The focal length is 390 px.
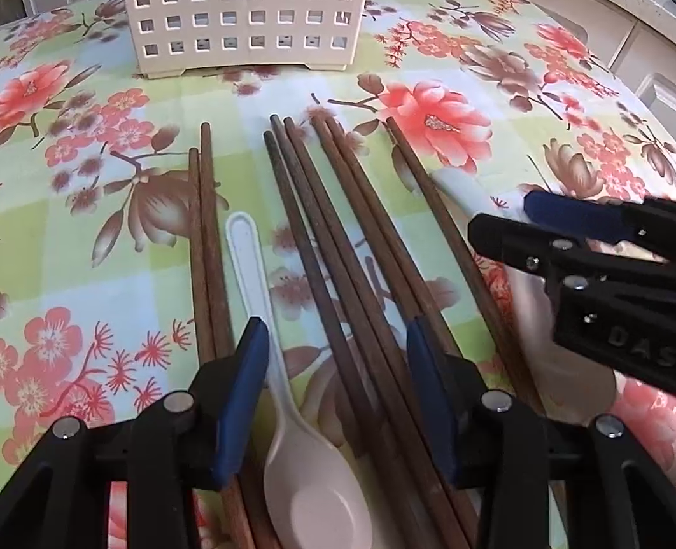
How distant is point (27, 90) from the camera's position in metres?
0.199

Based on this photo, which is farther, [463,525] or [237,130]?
[237,130]

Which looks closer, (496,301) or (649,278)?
(649,278)

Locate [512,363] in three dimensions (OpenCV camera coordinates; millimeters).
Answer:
(74, 40, 154)

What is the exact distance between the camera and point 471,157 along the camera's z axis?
21.0cm

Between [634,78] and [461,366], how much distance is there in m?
0.656

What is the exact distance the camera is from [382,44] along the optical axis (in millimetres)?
259

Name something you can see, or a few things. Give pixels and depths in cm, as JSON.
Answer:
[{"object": "pale spoon", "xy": [305, 462], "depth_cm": 11.0}]

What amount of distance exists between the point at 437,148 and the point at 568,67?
234 mm

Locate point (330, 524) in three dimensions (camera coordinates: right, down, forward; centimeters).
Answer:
(-0.2, 7.7, 10.3)

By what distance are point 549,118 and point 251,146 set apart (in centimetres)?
21.6

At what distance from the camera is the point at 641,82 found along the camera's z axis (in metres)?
0.438

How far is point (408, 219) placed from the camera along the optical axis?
0.602ft

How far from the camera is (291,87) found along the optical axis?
220 millimetres

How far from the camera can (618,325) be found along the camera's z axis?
0.263 feet

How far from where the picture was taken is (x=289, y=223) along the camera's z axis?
17.4 centimetres

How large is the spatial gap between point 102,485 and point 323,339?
10.1 centimetres

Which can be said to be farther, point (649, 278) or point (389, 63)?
point (389, 63)
